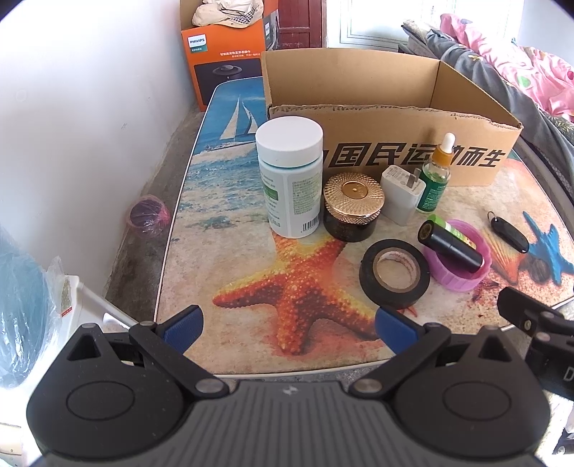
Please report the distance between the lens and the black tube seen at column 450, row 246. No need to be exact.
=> 21 cm.
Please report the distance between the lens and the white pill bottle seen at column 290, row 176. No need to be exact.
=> 20 cm.
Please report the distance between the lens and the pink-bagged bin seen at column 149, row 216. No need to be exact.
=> 83 cm.
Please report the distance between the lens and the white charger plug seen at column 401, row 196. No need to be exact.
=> 24 cm.
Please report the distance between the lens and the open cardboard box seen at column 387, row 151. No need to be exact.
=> 25 cm.
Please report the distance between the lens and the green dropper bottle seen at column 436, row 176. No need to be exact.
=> 24 cm.
